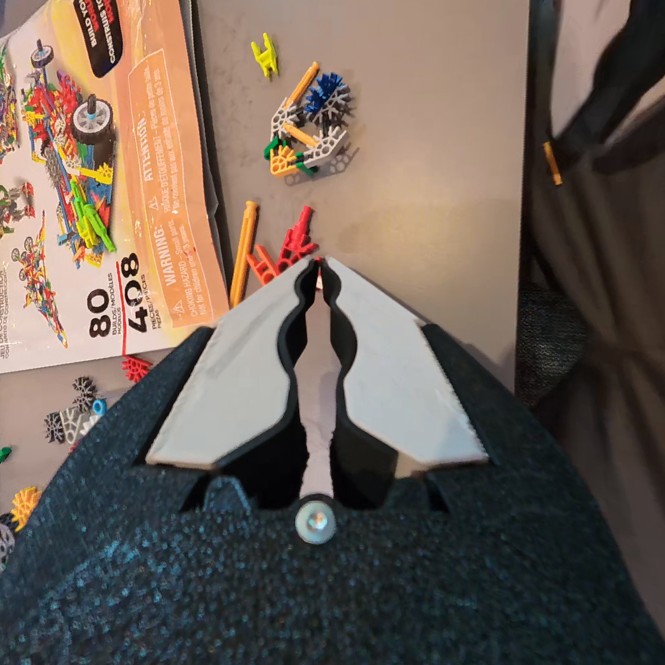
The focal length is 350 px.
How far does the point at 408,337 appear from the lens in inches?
3.66

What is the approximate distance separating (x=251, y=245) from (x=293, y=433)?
0.131 m

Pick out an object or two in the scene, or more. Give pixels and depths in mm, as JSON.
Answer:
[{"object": "yellow clip", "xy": [266, 53], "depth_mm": 160}, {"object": "orange stick", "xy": [245, 251], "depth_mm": 177}, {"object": "grey bench", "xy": [426, 60], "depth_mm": 141}, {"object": "toy bag", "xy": [54, 169], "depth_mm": 227}]

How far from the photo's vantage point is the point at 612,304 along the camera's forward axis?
0.705 ft

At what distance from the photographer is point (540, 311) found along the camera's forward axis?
355mm

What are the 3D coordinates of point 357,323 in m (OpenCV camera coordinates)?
(0.006, -0.003, 0.097)

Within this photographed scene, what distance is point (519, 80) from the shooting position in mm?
130

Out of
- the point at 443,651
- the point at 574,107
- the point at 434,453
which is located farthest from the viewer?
the point at 574,107

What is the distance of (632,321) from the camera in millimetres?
211

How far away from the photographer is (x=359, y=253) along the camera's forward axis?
0.527ft

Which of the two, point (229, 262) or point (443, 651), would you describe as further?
point (229, 262)

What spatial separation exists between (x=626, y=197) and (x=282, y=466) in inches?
9.54

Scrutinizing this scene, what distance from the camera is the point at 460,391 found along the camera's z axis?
7.9 centimetres

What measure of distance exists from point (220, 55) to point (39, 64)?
5.77 inches

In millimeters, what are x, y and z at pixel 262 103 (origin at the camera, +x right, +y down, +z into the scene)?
(-37, -120, 170)

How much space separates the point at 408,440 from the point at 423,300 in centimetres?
9.4

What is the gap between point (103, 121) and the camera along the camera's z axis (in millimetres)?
202

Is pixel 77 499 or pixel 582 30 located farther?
pixel 582 30
